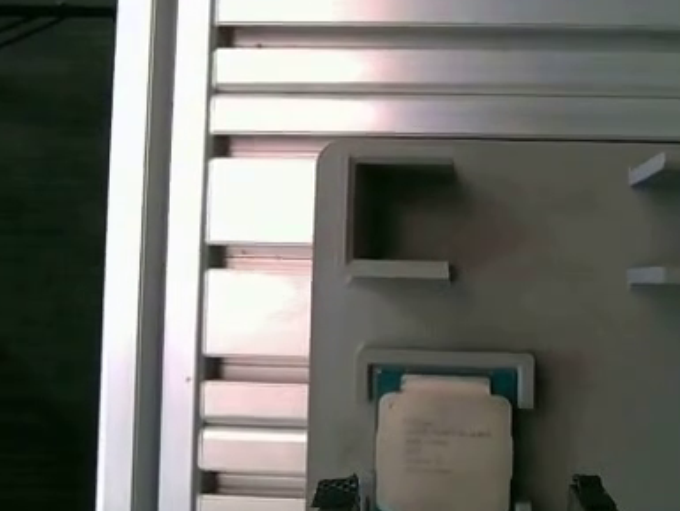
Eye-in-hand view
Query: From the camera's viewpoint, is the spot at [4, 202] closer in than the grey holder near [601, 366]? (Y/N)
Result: N
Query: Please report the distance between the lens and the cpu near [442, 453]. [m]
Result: 0.222
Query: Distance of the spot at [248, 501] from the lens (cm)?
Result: 25.4
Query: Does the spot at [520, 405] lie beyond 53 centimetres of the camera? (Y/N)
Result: N
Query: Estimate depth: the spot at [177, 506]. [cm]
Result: 25.8
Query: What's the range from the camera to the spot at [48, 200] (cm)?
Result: 117.7
